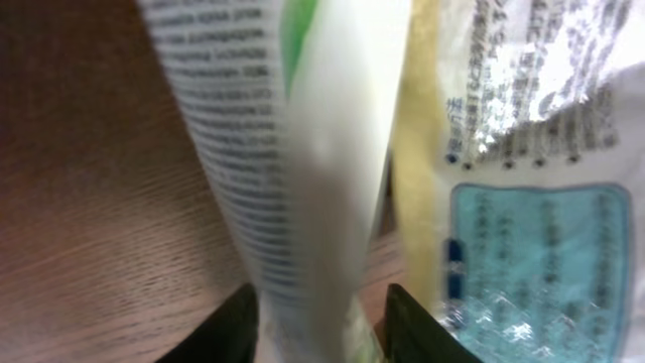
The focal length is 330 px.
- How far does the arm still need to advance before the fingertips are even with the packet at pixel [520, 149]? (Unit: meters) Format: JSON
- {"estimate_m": 0.016}
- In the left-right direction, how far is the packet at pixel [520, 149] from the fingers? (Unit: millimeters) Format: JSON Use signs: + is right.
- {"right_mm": 57}
